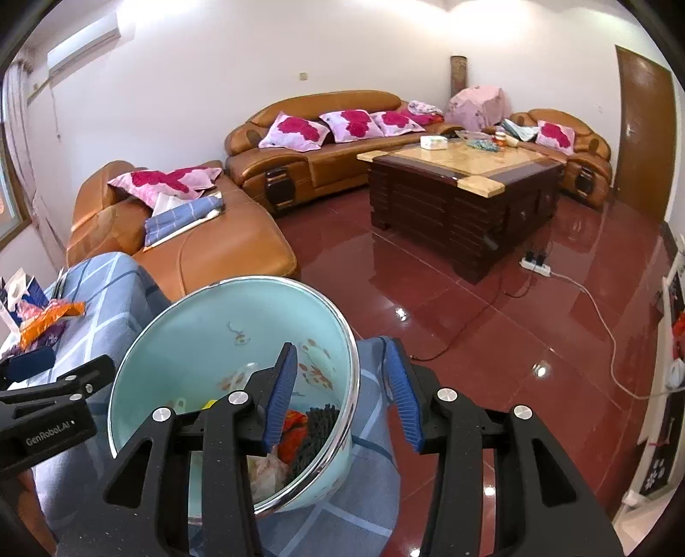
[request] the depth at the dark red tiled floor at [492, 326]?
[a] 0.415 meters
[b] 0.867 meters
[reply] b
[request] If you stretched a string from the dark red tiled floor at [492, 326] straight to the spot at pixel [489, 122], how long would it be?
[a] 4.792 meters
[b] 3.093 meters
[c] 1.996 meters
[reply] b
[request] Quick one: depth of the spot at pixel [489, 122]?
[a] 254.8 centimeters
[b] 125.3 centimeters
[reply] a
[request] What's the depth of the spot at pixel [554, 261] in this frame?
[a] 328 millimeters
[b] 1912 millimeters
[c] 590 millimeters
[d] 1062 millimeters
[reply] d
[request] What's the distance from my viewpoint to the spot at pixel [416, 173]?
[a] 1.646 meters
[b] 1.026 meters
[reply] b
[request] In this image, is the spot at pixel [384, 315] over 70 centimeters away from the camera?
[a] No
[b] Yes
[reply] b
